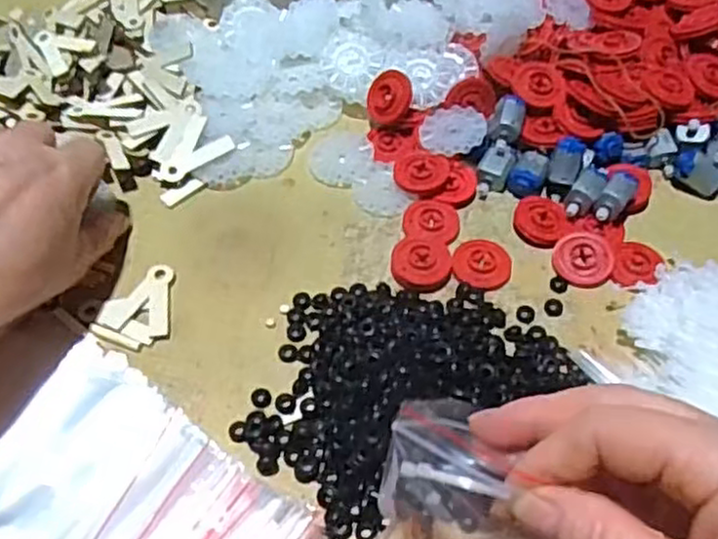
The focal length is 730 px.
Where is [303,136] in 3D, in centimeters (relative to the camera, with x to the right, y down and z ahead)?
(-3.5, -8.3, 45.9)

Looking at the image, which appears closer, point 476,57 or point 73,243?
point 73,243

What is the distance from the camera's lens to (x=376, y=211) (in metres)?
0.426

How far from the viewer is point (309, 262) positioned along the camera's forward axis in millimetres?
404

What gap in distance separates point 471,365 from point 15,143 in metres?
0.236

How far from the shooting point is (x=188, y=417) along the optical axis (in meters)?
0.344

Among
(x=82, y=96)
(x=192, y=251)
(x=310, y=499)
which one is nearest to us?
(x=310, y=499)

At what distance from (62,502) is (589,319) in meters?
0.272

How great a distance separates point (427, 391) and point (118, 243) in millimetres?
192

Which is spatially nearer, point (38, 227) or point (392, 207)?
point (38, 227)

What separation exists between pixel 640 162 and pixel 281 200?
219mm

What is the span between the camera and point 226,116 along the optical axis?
1.459ft

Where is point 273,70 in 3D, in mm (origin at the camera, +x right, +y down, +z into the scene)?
(-54, -127, 464)

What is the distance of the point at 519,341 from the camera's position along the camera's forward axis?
1.219 ft

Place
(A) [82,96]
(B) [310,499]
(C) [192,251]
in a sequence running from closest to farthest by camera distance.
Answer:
(B) [310,499], (C) [192,251], (A) [82,96]

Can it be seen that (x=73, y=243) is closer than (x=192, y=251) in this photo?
Yes

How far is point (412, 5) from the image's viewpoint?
0.475 meters

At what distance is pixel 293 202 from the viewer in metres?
0.431

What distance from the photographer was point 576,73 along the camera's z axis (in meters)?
0.443

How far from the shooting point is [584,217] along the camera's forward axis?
41.5 centimetres

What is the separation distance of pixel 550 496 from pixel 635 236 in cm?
23.8

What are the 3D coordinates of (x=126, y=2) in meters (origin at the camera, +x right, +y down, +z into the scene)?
(-0.164, -0.188, 0.514)

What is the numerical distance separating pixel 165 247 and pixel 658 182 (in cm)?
29.7
